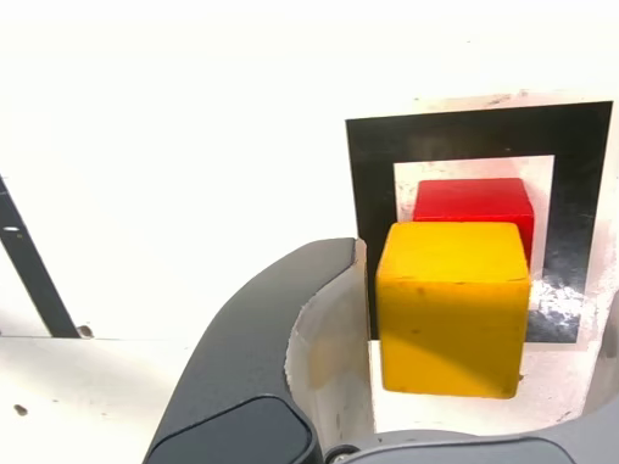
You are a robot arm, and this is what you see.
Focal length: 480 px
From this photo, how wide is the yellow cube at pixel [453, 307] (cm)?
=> 4.0cm
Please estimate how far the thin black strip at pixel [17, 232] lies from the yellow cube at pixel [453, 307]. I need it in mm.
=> 233mm
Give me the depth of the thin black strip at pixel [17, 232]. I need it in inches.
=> 9.5in
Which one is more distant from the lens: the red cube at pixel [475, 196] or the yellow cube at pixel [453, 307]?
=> the red cube
